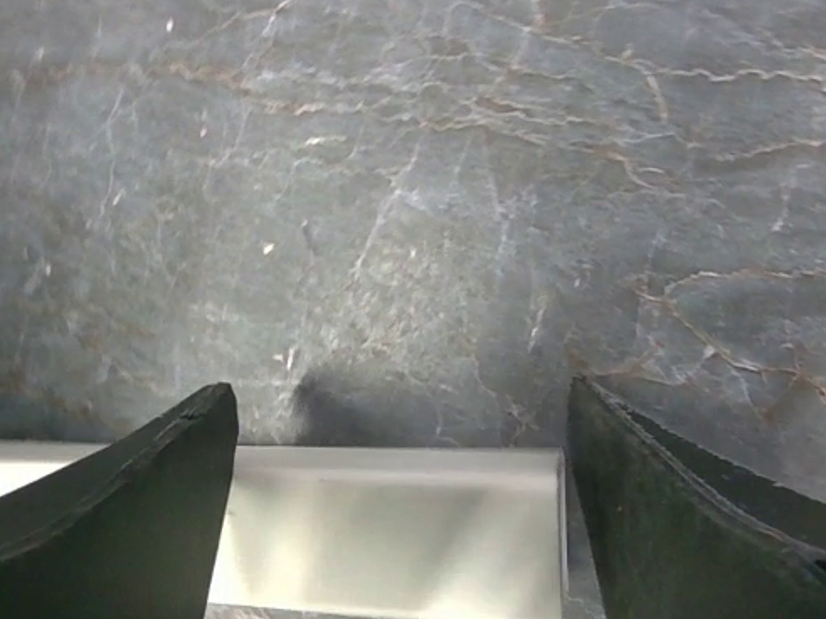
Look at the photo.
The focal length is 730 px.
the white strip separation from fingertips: 2.7 cm
